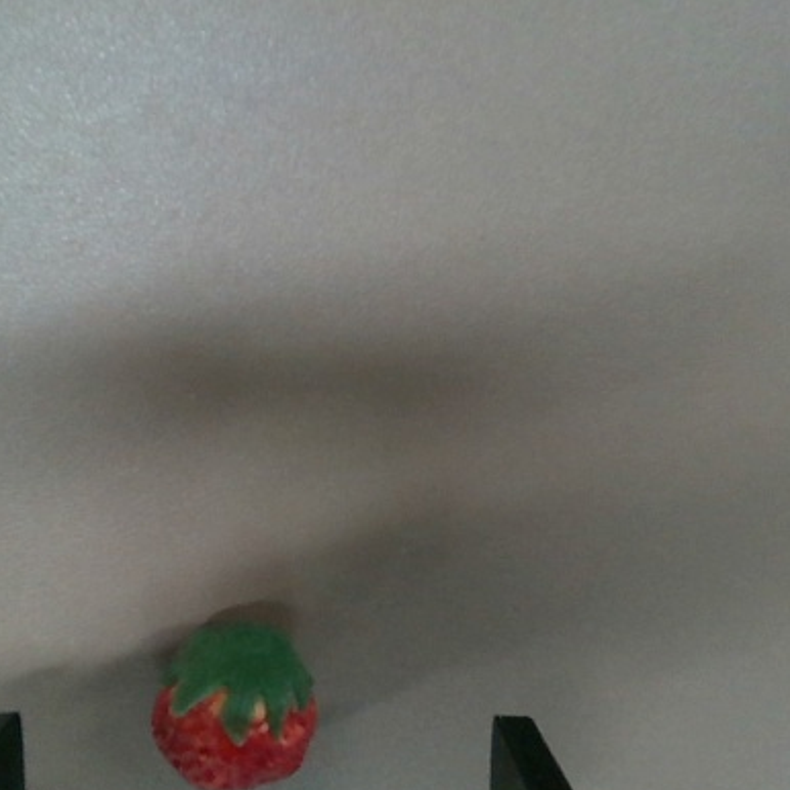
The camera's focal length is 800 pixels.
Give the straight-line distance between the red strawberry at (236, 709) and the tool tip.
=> I estimate 2.5 centimetres.
